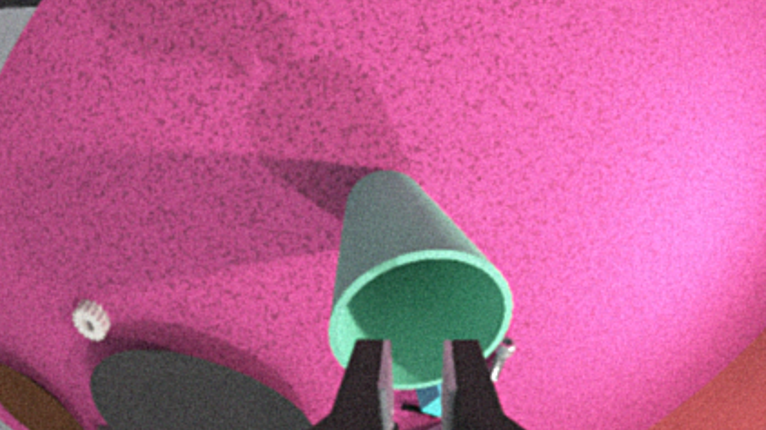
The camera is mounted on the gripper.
From the end effector fingertips to the plate at (193, 412) it is 12.6 inches.
The lateral and vertical move bringing the gripper in line with pixel (182, 191) is 5.6 inches left and 0.9 inches up.
The gripper is lined up with the block at (431, 400) once it moves 0.4 inches right and 7.1 inches down.
Aligning the TCP with the bolt at (501, 354) requires a shift to the right.
